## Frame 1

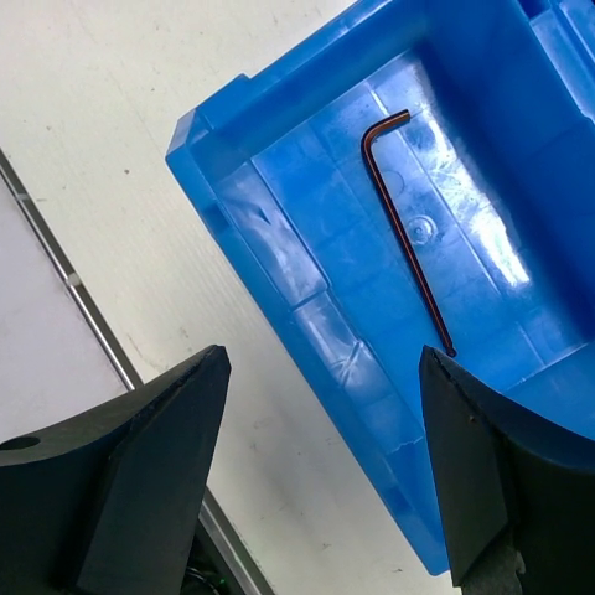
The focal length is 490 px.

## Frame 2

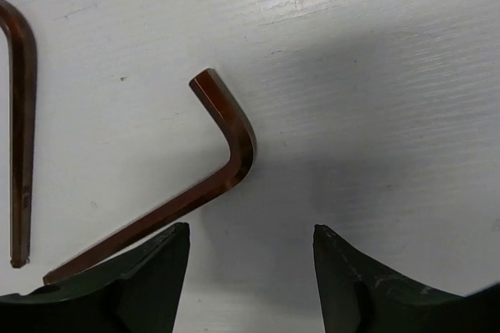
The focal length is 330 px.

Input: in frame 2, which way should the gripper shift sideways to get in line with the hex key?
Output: left
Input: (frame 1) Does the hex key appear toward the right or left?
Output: right
